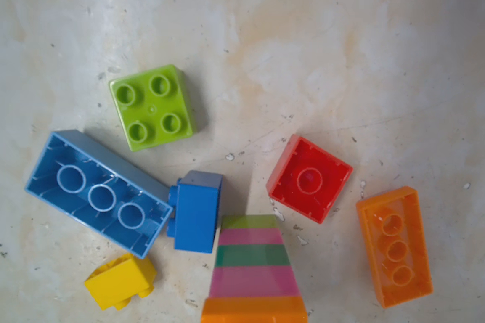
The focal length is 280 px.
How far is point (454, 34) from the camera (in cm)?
13.8
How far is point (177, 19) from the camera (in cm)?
13.3
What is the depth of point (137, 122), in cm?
12.1
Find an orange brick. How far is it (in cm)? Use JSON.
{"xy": [389, 215], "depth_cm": 15.0}
